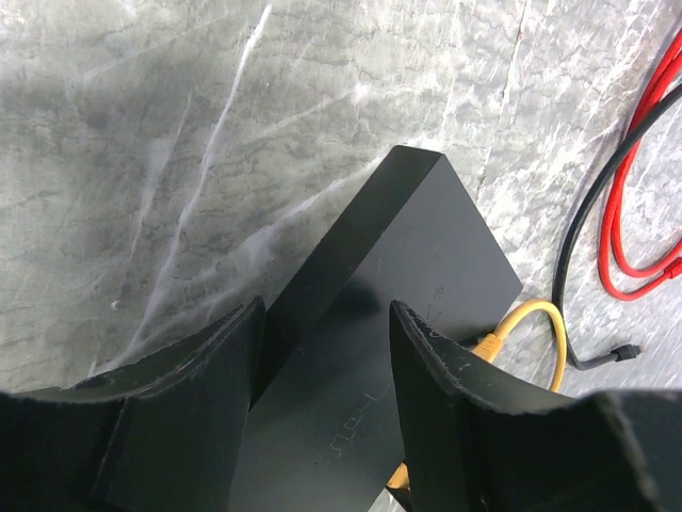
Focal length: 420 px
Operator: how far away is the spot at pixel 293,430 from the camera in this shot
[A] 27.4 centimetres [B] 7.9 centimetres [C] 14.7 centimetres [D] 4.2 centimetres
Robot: C
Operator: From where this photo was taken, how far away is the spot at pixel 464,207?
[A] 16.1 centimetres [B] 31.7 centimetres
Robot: A
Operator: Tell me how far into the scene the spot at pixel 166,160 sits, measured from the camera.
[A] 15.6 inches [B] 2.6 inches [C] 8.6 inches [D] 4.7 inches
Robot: D
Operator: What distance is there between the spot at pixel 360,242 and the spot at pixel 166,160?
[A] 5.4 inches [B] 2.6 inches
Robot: B
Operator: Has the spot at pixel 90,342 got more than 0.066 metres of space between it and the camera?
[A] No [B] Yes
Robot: B
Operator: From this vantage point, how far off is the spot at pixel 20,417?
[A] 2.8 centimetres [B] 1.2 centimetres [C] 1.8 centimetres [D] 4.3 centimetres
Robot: D
